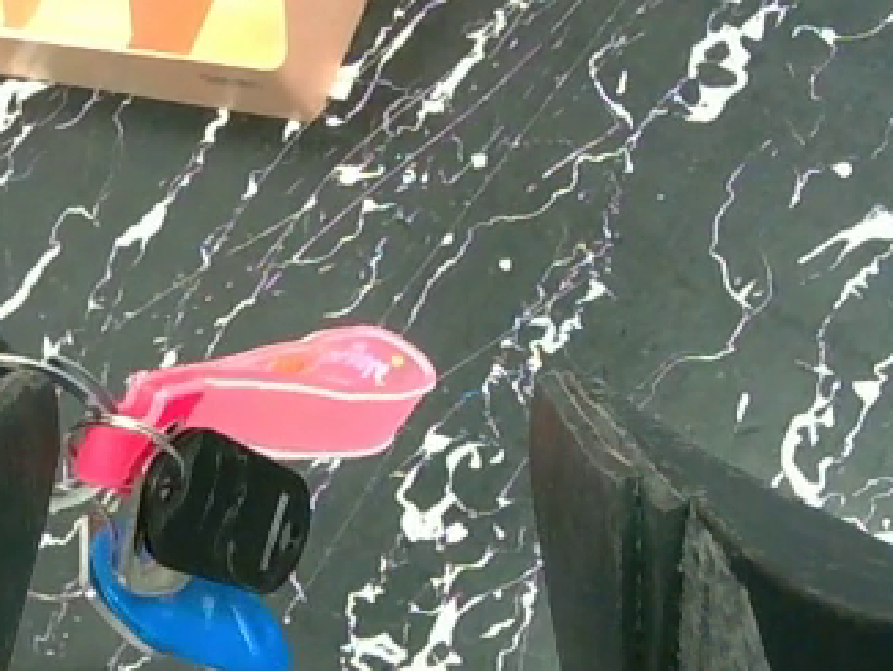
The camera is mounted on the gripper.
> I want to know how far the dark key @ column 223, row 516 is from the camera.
About 166 mm from the camera.
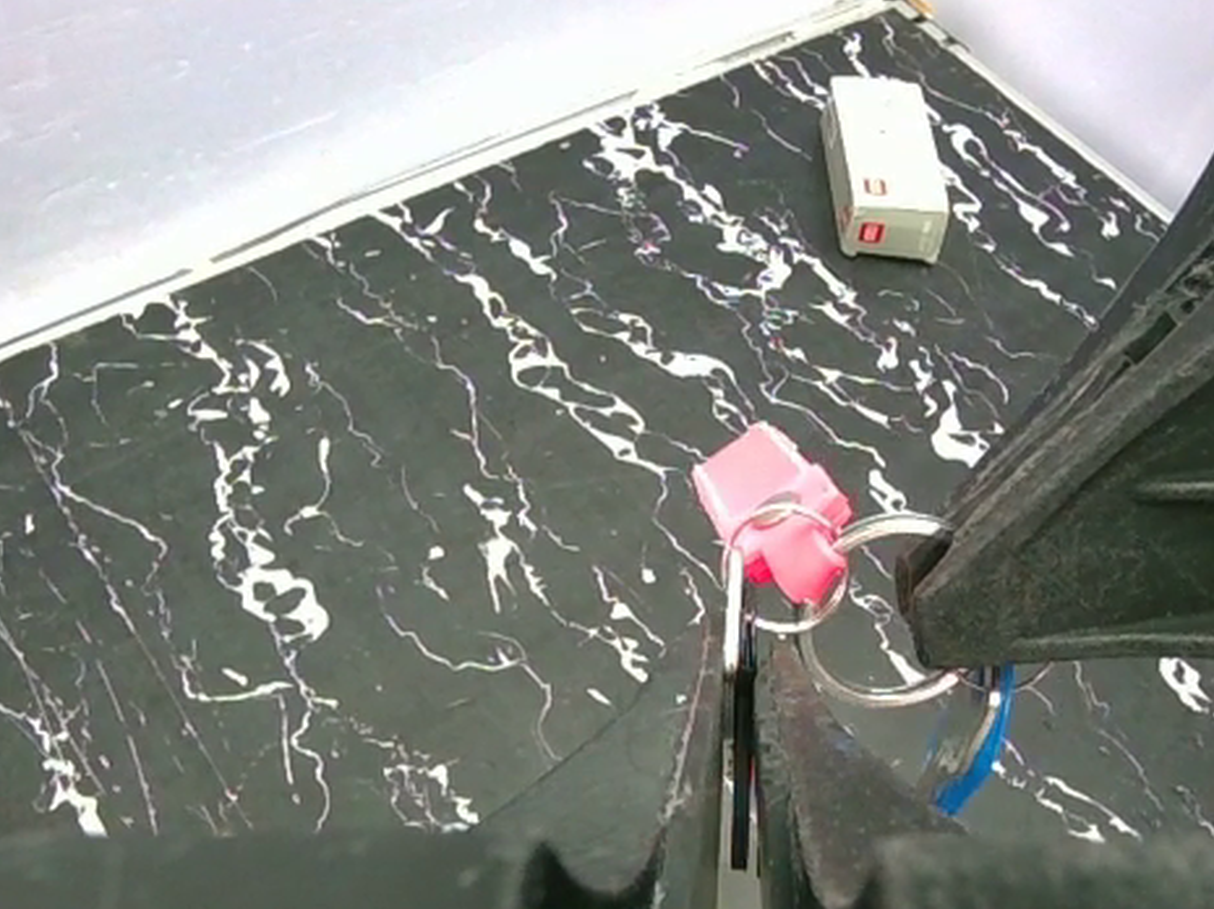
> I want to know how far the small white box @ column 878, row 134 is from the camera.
About 572 mm from the camera.
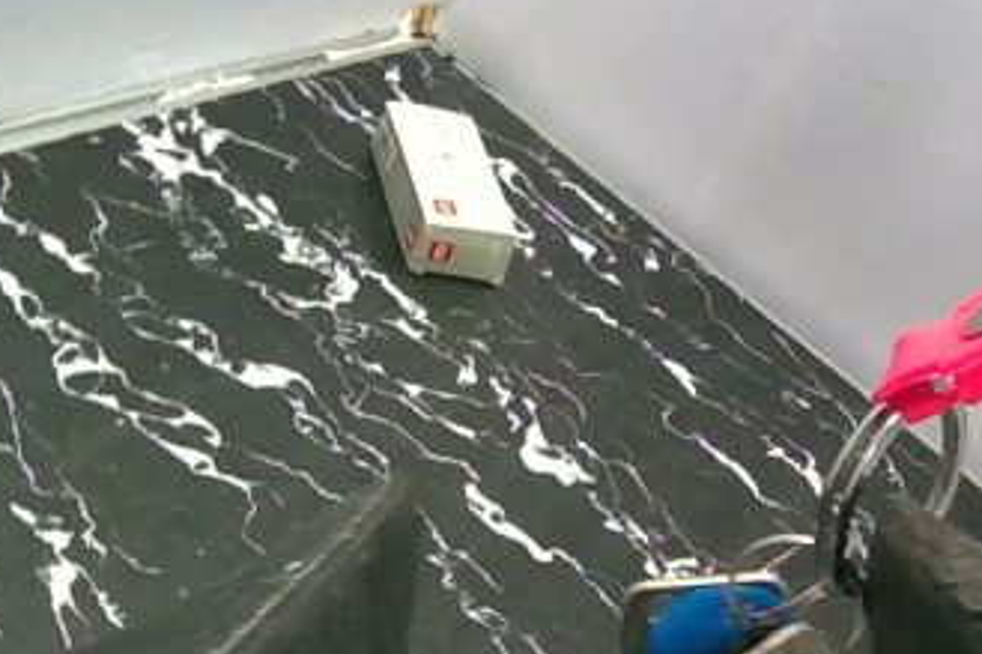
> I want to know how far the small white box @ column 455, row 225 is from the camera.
About 624 mm from the camera.
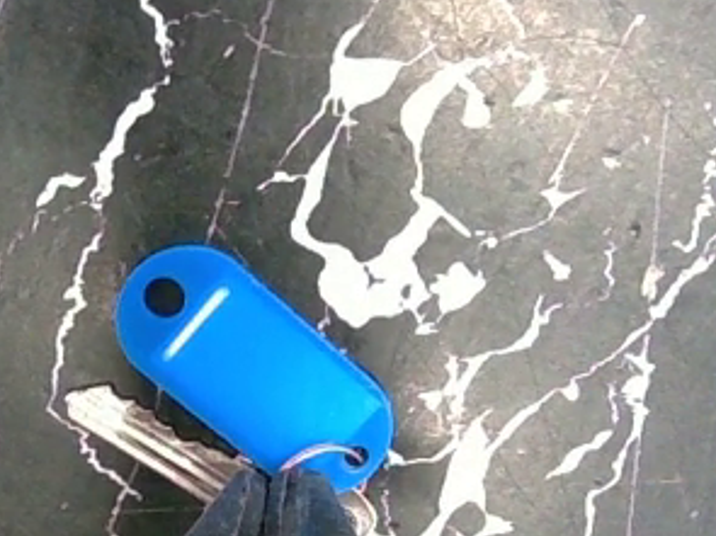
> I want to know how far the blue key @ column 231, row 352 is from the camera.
About 139 mm from the camera.
